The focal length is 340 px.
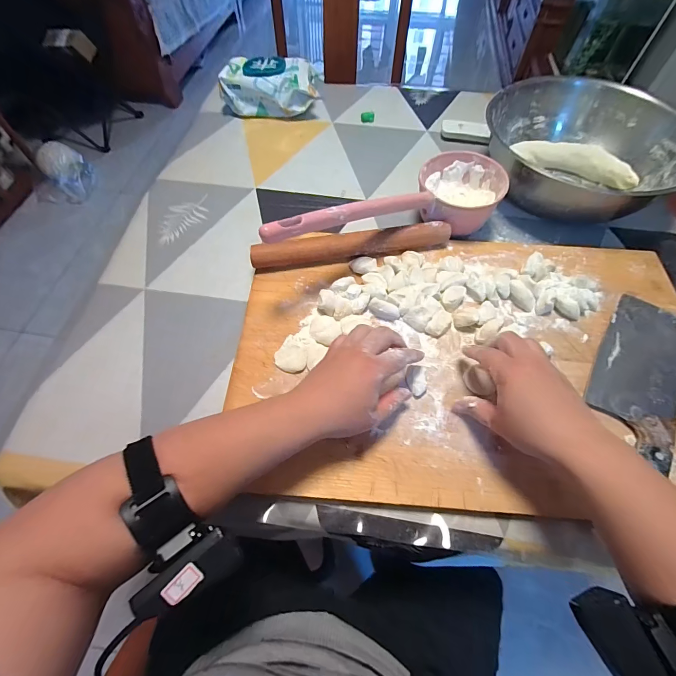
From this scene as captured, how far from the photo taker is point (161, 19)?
68.92 inches

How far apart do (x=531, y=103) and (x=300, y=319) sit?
0.56 metres

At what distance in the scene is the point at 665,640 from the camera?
0.21 metres

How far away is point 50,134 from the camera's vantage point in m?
1.78

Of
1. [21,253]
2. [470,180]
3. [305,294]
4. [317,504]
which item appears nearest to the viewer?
[317,504]

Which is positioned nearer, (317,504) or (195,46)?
(317,504)

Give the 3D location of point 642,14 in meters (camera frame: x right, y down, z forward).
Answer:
(1.340, -1.424, 1.506)

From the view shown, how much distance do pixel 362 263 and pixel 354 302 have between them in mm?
65

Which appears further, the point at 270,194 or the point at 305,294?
the point at 270,194

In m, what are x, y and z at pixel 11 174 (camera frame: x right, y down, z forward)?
(-1.453, -0.730, 1.523)

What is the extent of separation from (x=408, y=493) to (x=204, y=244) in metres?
0.43

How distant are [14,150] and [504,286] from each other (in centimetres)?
227.3

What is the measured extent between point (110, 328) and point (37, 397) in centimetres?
10.6

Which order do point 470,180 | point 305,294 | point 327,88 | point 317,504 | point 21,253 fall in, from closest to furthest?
point 317,504
point 305,294
point 470,180
point 327,88
point 21,253

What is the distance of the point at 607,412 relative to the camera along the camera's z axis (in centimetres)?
36.9

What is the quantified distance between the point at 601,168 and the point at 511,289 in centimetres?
33.5

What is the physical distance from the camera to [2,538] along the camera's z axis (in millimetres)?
207

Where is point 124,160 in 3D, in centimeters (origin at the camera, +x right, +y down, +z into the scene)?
(-106.3, -88.3, 170.6)

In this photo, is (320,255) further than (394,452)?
Yes

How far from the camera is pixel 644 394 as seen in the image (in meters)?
0.38

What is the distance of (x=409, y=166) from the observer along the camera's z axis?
23.55 inches

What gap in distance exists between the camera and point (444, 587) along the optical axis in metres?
0.44

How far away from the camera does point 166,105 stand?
6.279 feet
